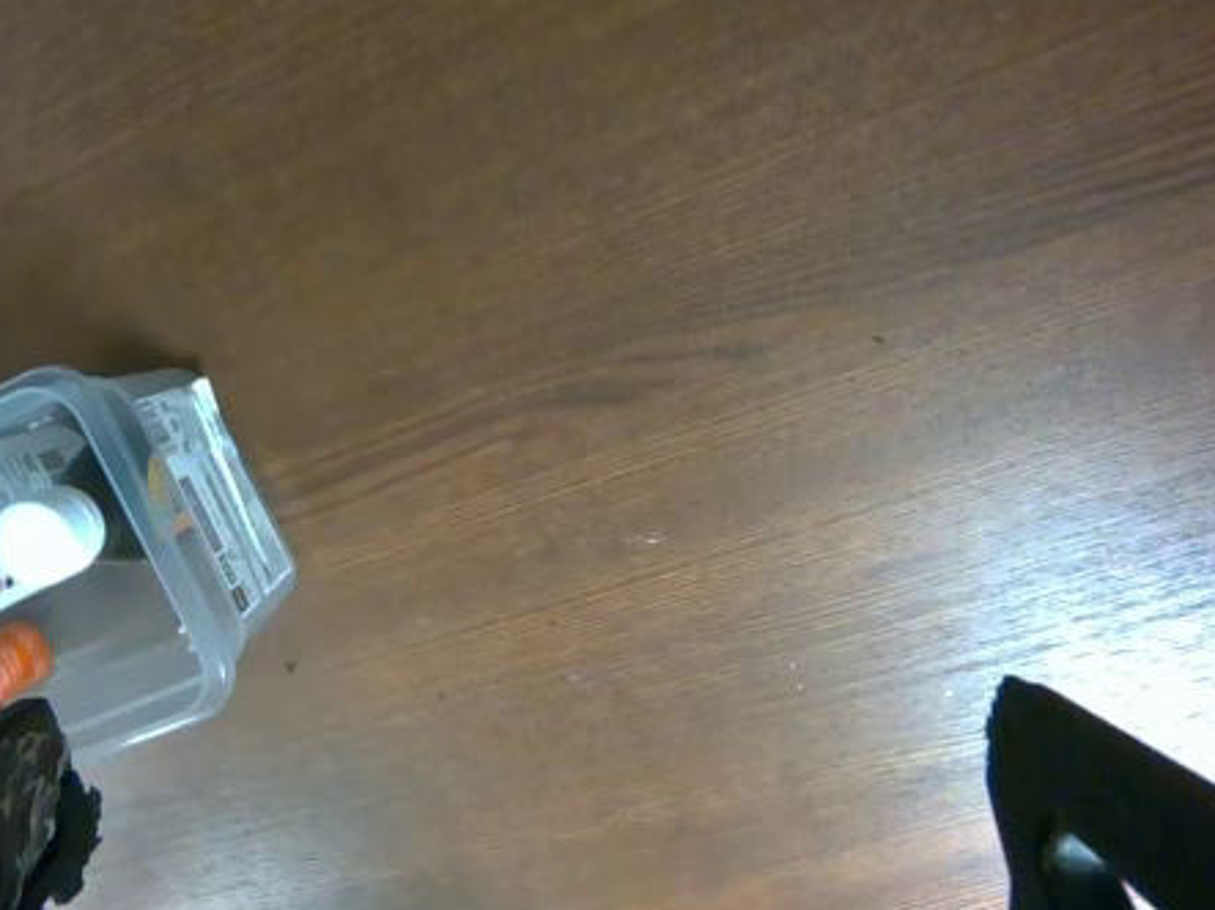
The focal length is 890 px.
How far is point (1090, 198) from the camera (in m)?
0.320
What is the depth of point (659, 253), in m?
0.349
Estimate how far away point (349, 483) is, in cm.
39.0
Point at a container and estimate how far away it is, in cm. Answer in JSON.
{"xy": [149, 620], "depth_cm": 42.2}
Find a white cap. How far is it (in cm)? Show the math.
Location: (50, 530)
Edge pixels: (33, 495), (65, 576)
Apparent size = √((65 - 33)² + (576 - 495)²) = 87 px
True size ≈ 2.9 cm
Distance from the camera = focal length × true size / apparent size = 890 × 2.9 / 87 = 29.7 cm
